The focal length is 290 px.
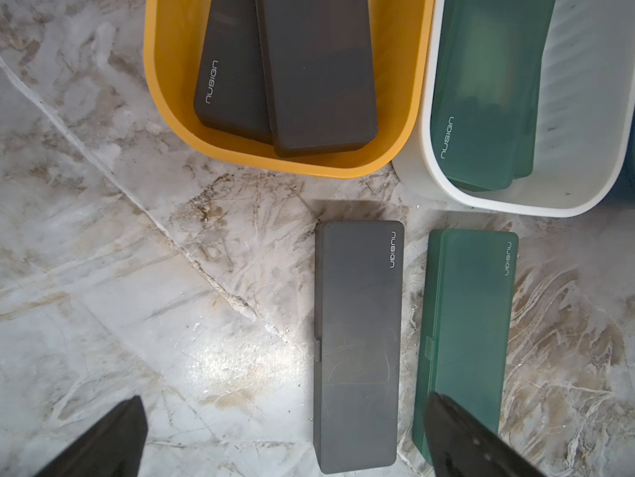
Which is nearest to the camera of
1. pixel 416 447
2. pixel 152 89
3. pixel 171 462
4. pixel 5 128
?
pixel 152 89

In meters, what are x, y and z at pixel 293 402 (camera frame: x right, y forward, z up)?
(-0.022, 0.249, -0.134)

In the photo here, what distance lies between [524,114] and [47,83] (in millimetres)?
341

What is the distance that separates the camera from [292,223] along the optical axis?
0.788 feet

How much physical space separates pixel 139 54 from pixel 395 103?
7.34 inches

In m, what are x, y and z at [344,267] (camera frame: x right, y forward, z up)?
(0.019, 0.228, -0.022)

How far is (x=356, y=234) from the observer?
9.05 inches

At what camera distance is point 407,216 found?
0.269 m

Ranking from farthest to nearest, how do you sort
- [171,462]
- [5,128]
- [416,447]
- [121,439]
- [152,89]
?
[416,447] → [171,462] → [5,128] → [152,89] → [121,439]

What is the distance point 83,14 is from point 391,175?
0.258 meters

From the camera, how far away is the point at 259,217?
0.763 ft

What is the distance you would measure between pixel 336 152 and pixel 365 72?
4.7 centimetres

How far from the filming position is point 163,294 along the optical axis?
8.46 inches

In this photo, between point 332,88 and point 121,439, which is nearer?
point 121,439

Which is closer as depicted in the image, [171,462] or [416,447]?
[171,462]

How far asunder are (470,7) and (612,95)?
0.416 feet

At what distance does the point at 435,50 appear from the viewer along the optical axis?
0.192 m

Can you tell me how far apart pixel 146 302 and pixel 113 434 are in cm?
16.3

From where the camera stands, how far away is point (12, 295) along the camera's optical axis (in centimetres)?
18.6

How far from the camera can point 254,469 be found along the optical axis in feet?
0.795

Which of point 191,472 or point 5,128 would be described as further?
point 191,472

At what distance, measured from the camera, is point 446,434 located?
85 millimetres

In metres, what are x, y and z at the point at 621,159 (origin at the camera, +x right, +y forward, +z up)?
(0.213, 0.234, 0.052)
